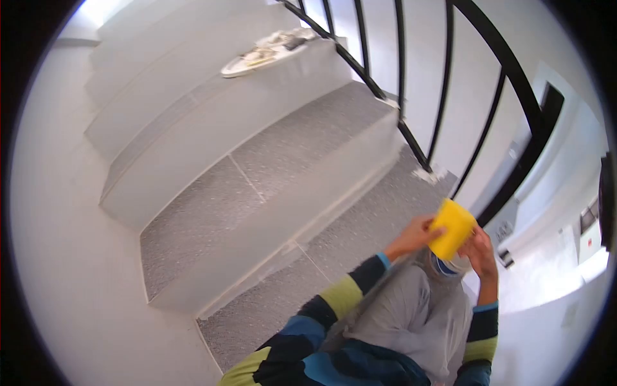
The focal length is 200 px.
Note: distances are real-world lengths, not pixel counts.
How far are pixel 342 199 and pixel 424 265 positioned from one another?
435mm

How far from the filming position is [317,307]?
37.1 centimetres

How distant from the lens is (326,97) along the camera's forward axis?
2.127ft

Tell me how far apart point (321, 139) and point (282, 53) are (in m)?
0.318

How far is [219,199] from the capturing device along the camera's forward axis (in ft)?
1.617

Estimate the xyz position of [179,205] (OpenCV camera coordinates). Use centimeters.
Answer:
(-42.1, 0.9, 52.3)

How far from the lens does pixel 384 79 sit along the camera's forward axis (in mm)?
526

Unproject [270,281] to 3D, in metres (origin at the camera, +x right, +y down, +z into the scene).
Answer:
(-0.127, 0.241, 0.559)

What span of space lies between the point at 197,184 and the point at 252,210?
0.841 feet

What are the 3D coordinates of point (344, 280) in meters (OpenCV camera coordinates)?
(0.070, 0.170, 0.402)

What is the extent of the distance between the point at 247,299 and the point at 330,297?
0.304m

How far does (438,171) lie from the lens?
62.8 centimetres

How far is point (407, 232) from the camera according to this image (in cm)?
39.1

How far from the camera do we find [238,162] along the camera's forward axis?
0.555 m

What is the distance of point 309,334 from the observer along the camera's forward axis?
0.962 ft

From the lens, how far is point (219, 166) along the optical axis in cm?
57.0

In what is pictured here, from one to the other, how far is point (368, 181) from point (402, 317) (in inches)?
18.30
